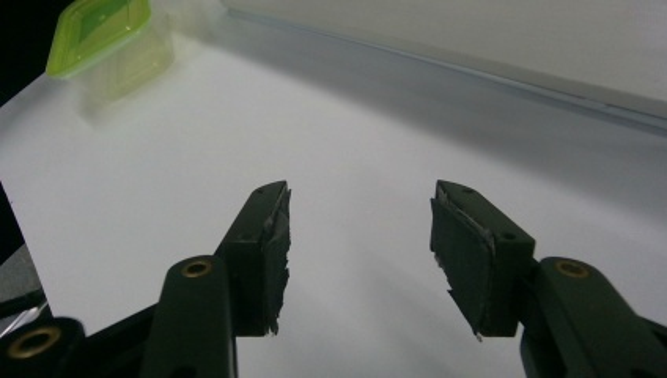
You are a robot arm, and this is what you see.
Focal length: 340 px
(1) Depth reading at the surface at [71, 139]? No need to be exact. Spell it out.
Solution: thirty-three centimetres
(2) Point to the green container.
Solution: [98, 27]
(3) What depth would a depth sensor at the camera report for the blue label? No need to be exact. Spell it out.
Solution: not in view
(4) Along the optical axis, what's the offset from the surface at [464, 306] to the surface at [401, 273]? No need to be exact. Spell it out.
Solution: eight centimetres
